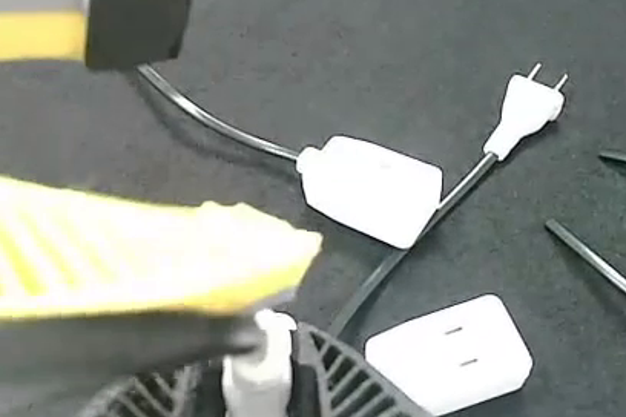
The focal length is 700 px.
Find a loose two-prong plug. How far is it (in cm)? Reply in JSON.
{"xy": [530, 108], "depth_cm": 29.4}
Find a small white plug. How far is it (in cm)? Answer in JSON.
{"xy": [258, 402], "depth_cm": 11.9}
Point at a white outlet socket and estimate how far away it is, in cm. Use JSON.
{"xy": [451, 353], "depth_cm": 22.9}
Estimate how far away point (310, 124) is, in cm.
30.8
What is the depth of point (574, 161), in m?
0.289
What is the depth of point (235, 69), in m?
0.329
